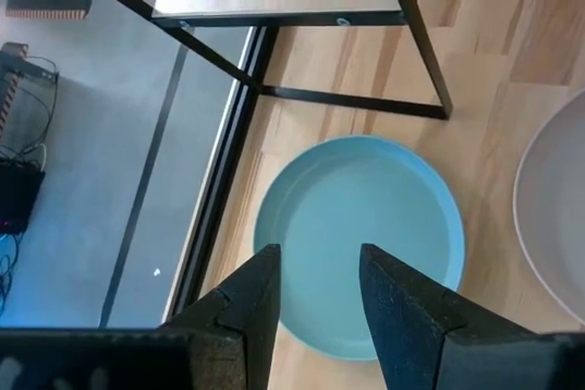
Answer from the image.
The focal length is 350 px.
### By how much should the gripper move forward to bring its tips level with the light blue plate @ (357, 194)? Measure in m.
0.202 m

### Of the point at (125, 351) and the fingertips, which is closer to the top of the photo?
the fingertips

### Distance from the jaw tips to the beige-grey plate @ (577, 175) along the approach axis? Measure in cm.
13.4 cm

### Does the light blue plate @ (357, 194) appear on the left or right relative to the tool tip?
right

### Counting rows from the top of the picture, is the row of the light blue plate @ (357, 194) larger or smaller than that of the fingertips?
smaller

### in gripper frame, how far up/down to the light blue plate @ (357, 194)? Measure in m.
0.049 m down

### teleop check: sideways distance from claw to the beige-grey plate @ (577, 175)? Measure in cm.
18.4 cm to the right

